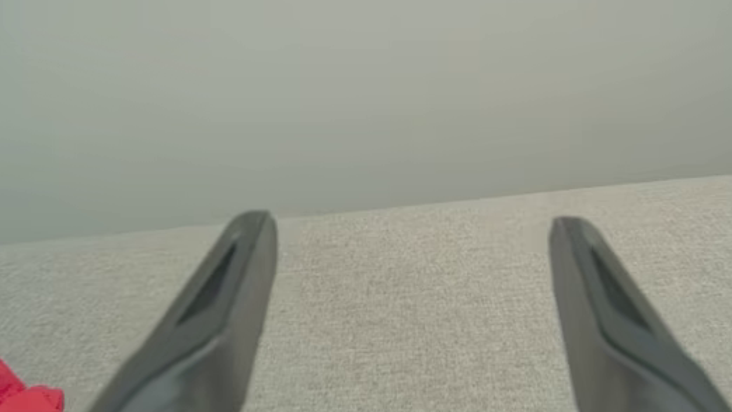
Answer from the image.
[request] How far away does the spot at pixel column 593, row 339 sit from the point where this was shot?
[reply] It's roughly 0.084 metres from the lens.
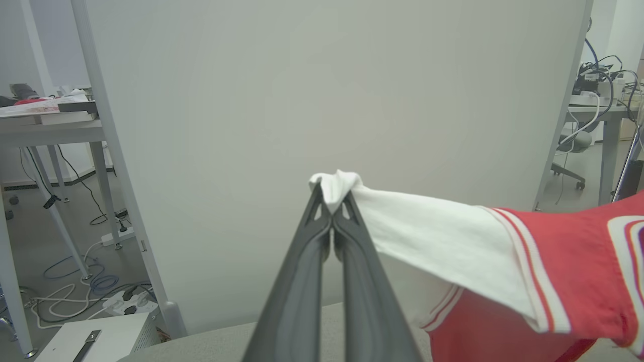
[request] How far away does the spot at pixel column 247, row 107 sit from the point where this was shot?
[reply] It's roughly 0.550 metres from the lens.
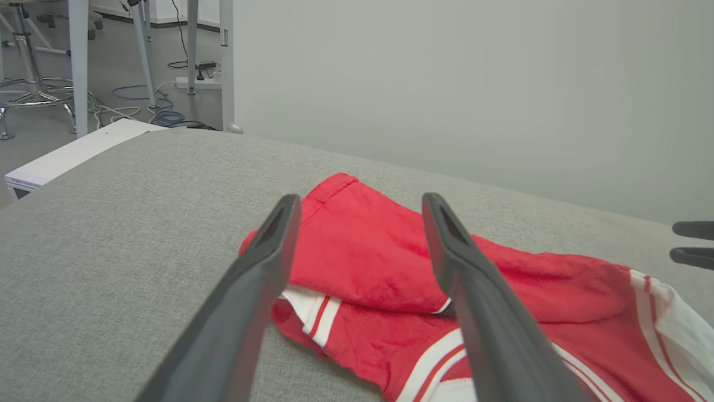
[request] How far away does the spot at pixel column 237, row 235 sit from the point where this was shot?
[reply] It's roughly 0.280 metres from the lens.
